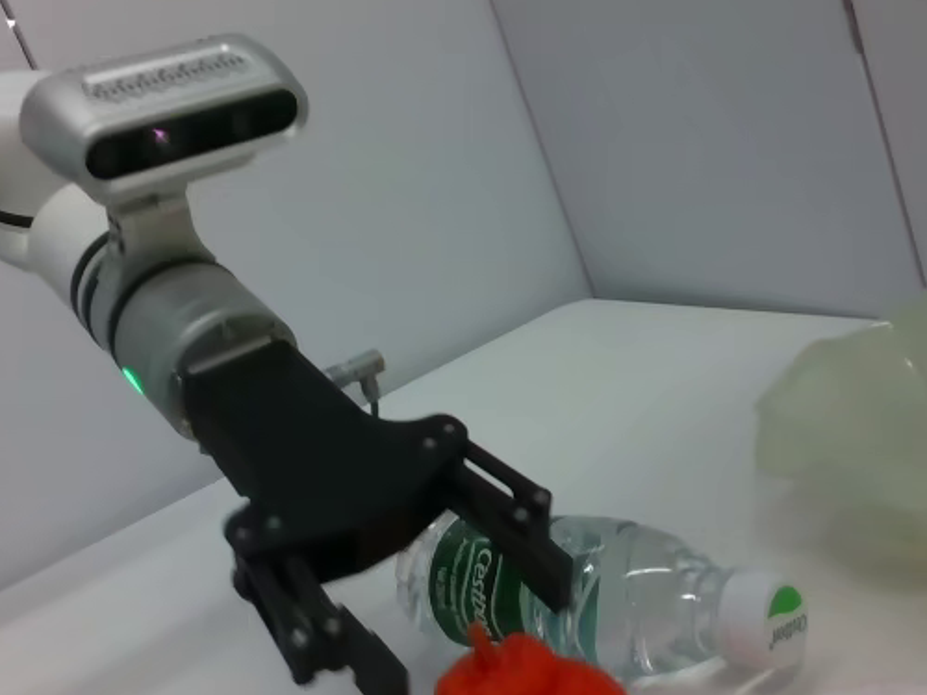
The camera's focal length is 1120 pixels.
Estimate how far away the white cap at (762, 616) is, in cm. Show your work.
Physical span: about 3.2 cm
Opposite edges: (762, 573), (762, 669)
Span in the image = 669 - 573 = 96 px
Distance = focal length * physical span / span in the image = 1120 * 3.2 / 96 = 37.3 cm
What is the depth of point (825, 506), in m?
0.51
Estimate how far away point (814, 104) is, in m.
0.66
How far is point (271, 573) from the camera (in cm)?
33.2
